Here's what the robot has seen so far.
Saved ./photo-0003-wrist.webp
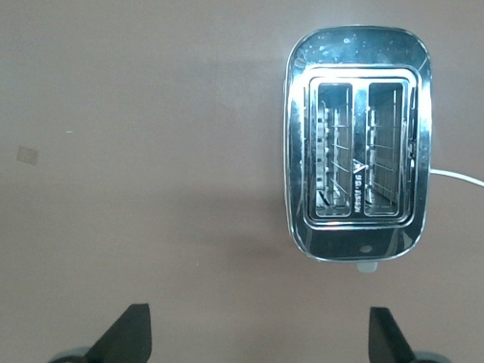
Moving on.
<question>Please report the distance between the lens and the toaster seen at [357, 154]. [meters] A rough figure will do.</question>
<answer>0.39 m</answer>
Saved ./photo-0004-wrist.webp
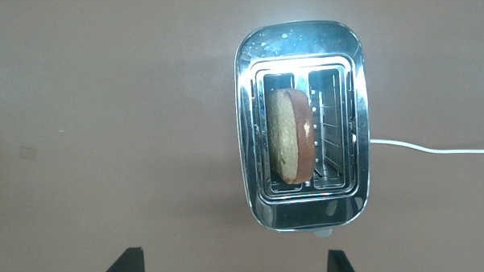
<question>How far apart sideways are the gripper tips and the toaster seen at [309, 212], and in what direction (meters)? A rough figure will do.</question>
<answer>Right: 0.07 m</answer>
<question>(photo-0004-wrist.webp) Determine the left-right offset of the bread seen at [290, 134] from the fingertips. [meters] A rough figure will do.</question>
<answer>Right: 0.04 m</answer>
